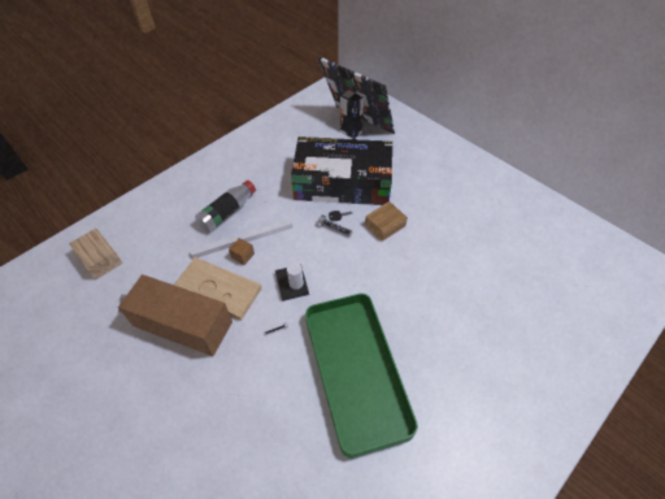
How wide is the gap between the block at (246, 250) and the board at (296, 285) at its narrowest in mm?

about 59 mm

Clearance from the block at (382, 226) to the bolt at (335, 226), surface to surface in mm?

about 34 mm

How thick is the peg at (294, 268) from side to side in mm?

about 25 mm

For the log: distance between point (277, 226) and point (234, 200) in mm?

about 101 mm

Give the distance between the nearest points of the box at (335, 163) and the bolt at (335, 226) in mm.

about 47 mm

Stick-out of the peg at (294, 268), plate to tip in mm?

about 48 mm

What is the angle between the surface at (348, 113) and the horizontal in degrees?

about 90 degrees

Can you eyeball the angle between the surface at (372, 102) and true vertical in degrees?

about 22 degrees

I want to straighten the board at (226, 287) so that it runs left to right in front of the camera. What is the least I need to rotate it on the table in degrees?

about 25 degrees

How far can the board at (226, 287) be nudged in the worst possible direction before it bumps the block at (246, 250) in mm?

about 29 mm

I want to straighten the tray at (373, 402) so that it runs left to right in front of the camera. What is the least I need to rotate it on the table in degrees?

about 74 degrees

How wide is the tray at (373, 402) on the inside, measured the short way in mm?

about 111 mm

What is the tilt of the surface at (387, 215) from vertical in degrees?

about 90 degrees

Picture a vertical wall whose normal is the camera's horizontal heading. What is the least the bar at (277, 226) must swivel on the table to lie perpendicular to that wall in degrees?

about 68 degrees

